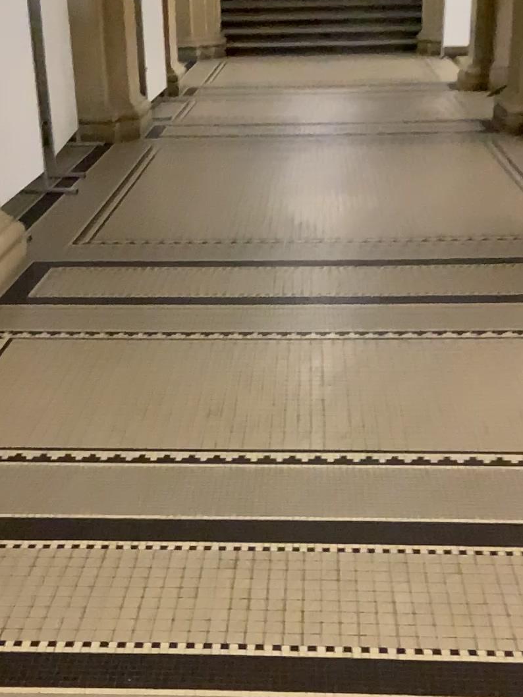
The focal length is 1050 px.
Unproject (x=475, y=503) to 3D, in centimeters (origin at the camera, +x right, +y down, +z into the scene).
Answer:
(61, 45, 302)

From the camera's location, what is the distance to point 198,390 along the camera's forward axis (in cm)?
389

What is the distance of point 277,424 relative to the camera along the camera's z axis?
3.58 metres

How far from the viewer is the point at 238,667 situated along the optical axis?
7.71 ft

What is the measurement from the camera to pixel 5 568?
2.76 metres

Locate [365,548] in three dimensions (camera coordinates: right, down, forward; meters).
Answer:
(0.28, 0.54, 2.81)

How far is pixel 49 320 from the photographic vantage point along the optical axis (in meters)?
4.64

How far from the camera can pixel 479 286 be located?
16.2ft

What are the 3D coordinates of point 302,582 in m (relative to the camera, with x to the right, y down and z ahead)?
(0.10, 0.60, 2.67)

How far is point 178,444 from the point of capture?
3.45 metres

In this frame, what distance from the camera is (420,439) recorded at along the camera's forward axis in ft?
11.3

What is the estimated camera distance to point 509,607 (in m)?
2.54
